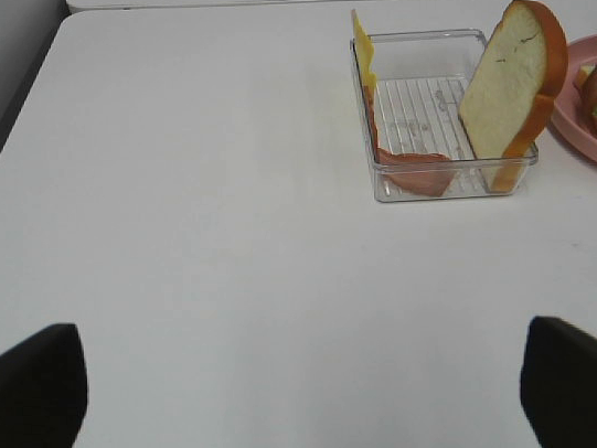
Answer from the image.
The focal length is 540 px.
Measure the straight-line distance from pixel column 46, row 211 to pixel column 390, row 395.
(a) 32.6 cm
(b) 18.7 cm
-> a
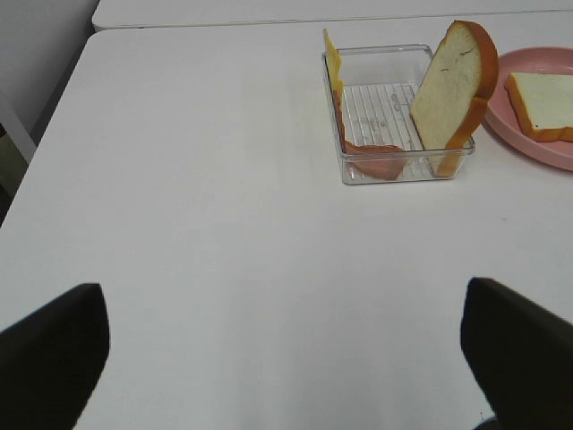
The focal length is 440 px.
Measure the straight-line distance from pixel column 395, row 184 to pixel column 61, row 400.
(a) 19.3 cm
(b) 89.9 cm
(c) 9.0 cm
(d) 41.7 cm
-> d
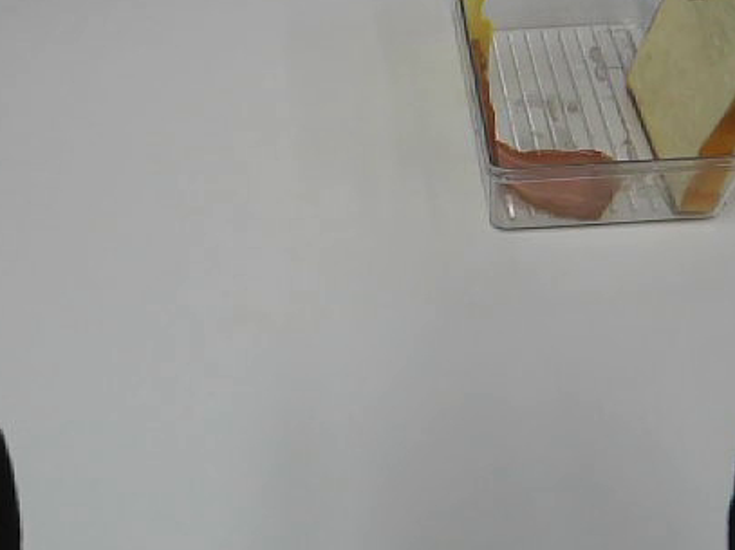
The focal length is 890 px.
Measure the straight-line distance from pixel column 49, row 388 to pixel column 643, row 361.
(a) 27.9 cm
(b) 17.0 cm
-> a
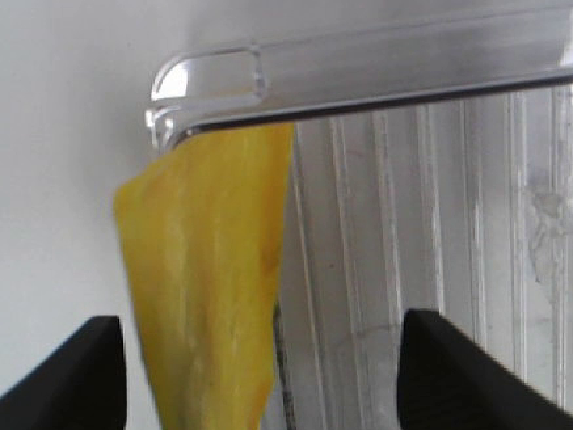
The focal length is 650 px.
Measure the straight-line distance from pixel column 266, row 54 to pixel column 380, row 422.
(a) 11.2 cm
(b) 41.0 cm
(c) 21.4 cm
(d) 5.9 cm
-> a
